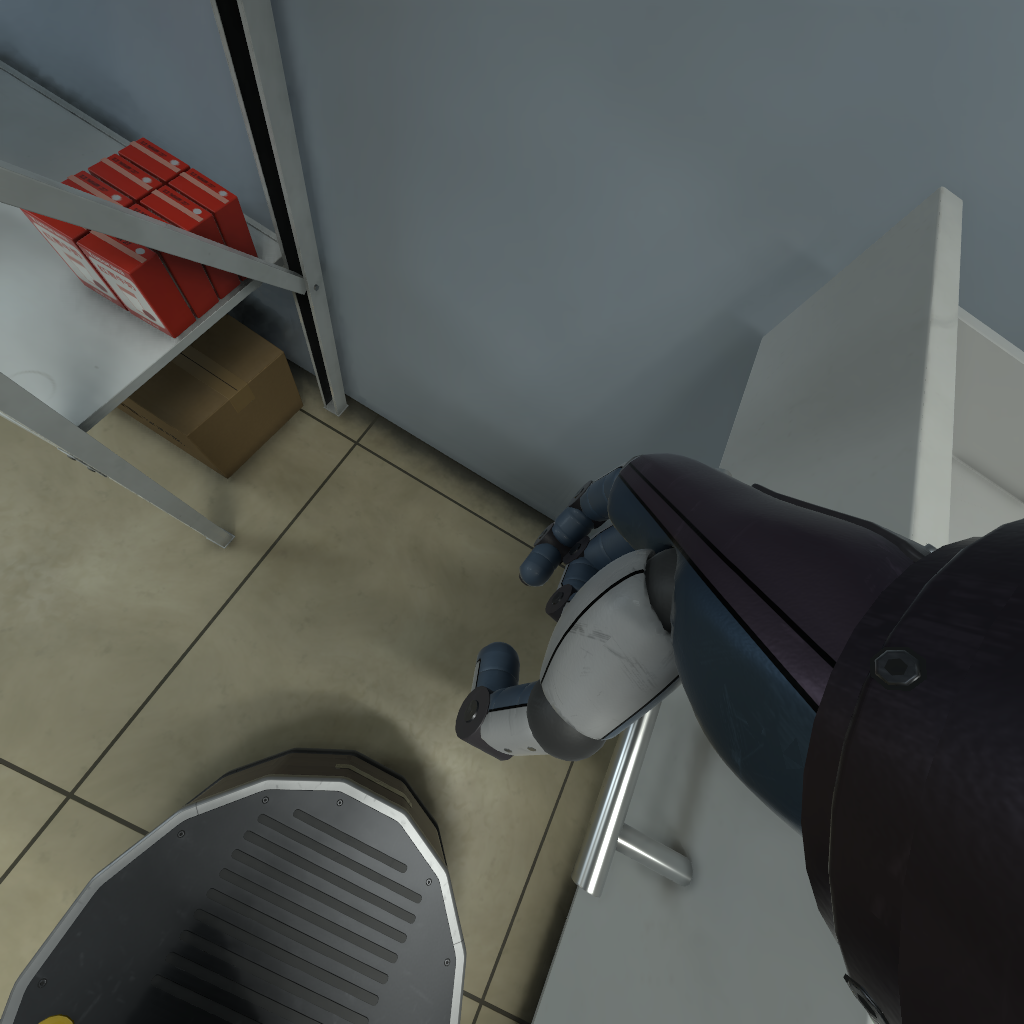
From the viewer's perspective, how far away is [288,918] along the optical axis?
53.6cm

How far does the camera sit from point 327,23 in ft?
1.330

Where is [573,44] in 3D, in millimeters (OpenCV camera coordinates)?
(50, -380, 338)

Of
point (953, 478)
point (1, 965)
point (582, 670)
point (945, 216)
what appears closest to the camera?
point (582, 670)

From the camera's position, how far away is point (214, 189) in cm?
51.4

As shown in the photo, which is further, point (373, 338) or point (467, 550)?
point (467, 550)

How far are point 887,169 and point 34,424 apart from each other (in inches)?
30.43

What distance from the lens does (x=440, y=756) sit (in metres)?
0.853

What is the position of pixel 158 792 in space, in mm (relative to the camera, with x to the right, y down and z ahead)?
(-615, 488, 724)

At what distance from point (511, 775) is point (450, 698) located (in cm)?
20.4

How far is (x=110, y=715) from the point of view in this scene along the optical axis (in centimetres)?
73.8

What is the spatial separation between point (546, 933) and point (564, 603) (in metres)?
1.043

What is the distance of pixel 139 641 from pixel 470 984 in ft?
2.874

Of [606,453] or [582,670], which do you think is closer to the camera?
[582,670]

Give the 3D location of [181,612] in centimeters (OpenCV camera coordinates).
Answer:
(-64.5, 19.6, 81.2)

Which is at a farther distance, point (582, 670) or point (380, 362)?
point (380, 362)

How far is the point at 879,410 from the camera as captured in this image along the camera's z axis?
0.674ft

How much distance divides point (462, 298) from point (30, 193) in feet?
1.387

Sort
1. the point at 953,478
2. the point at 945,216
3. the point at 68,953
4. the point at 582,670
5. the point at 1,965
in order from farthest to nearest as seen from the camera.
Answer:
the point at 1,965 > the point at 68,953 > the point at 953,478 > the point at 945,216 > the point at 582,670

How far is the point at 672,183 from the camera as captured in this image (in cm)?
38.3

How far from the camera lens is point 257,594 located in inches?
33.69

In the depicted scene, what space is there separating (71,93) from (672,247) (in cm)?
93.9

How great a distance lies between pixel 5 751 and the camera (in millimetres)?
690
